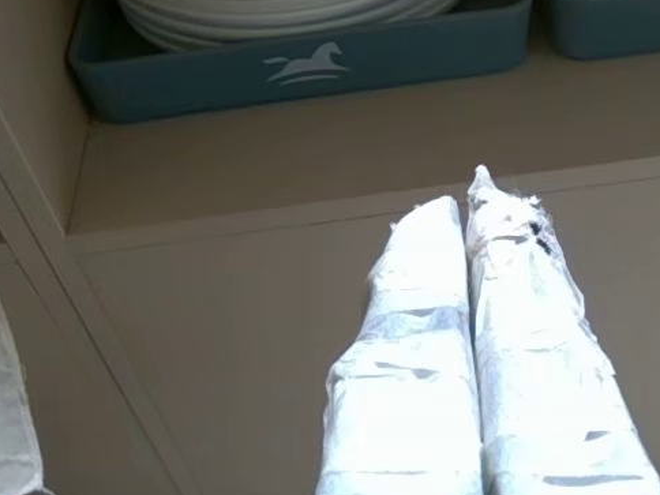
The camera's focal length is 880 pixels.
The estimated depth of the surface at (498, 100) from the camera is 509 millimetres.
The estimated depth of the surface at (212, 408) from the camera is 596 millimetres.
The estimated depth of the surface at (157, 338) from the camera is 540 millimetres.
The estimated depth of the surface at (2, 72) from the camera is 429 millimetres.
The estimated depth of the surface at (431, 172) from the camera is 477 millimetres.
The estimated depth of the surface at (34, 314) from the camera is 510 millimetres.
